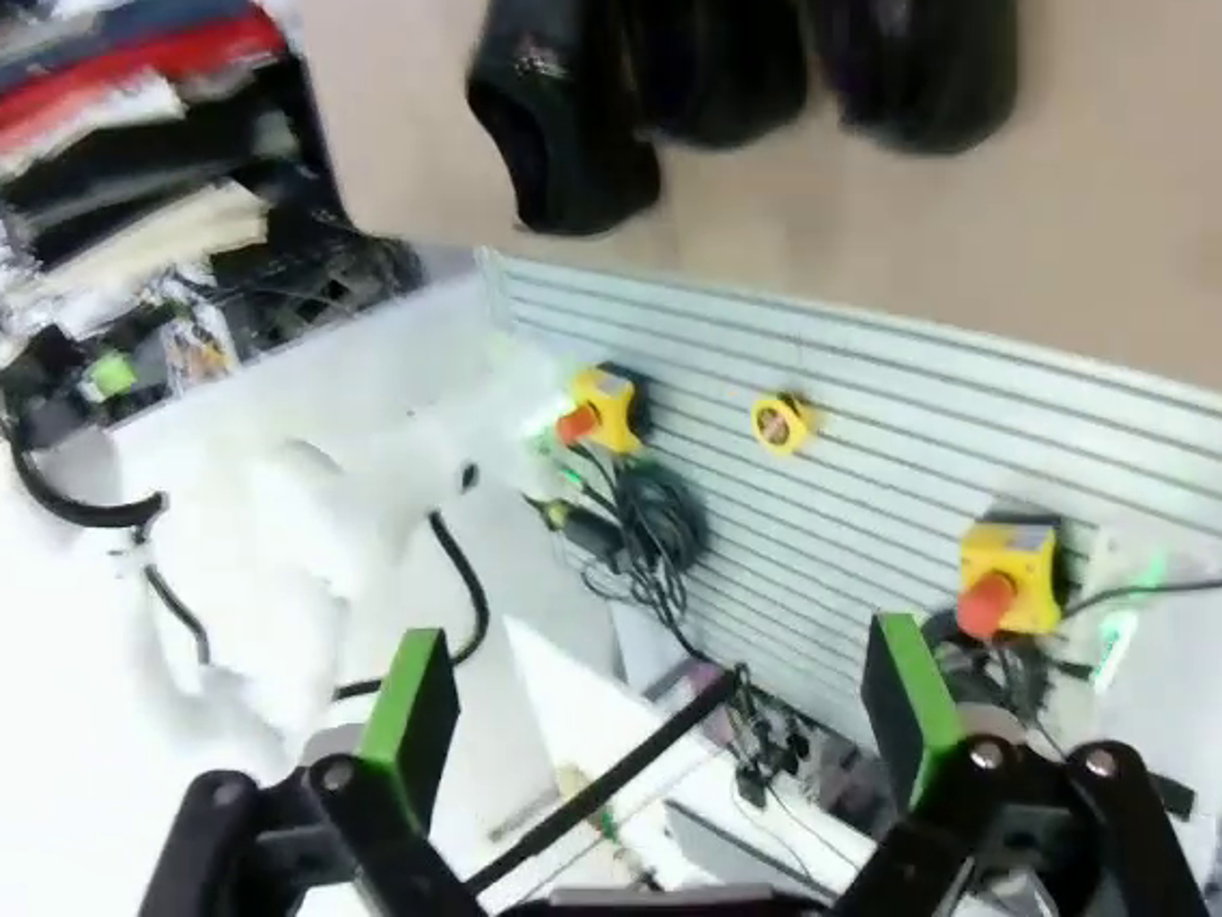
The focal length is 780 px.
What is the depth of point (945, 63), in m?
0.272
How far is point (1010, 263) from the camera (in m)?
0.372
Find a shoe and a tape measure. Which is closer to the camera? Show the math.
Shoe: pixel (549, 93), depth ≈ 45.6 cm
Tape measure: pixel (784, 422), depth ≈ 72.2 cm
Depths: 45.6 < 72.2
Answer: shoe
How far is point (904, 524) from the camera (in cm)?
68.7
